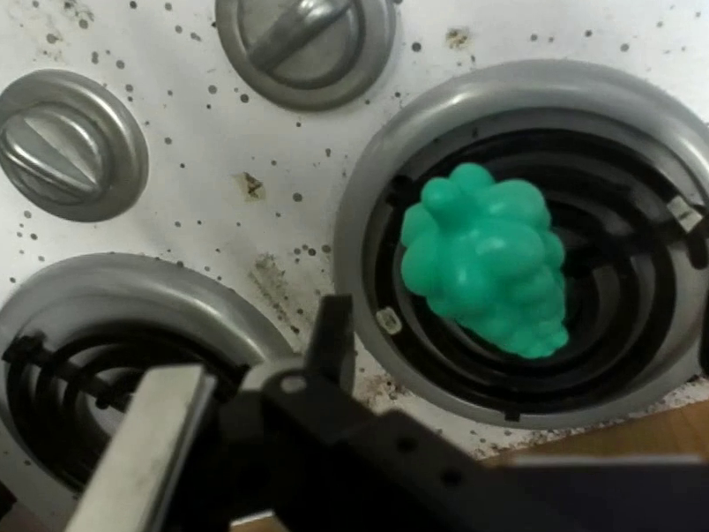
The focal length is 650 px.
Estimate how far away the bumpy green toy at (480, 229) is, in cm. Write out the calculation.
Real span ≈ 4.5 cm
Edge pixels: (477, 165), (486, 340)
Apparent span = √((486 - 477)² + (340 - 165)²) = 175 px
Distance = focal length · real span / apparent span = 650 · 4.5 / 175 = 16.7 cm
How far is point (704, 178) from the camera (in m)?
0.19
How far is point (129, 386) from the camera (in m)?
0.25
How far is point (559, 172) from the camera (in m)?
0.19
